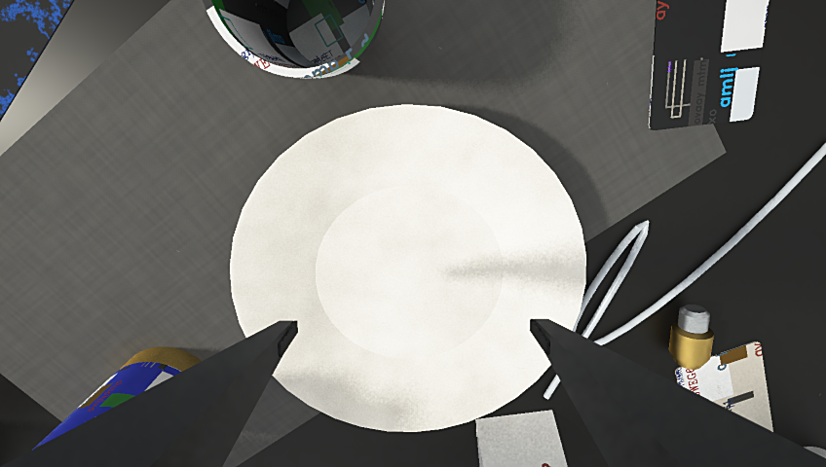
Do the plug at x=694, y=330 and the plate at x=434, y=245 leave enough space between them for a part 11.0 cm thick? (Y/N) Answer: N
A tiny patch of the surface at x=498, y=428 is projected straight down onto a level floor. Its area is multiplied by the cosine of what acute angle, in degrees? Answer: 50 degrees
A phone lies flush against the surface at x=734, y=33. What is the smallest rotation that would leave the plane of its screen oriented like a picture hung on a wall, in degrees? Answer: 90 degrees
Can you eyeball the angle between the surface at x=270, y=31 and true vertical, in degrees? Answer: 7 degrees
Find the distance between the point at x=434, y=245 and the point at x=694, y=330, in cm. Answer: 15.6 cm
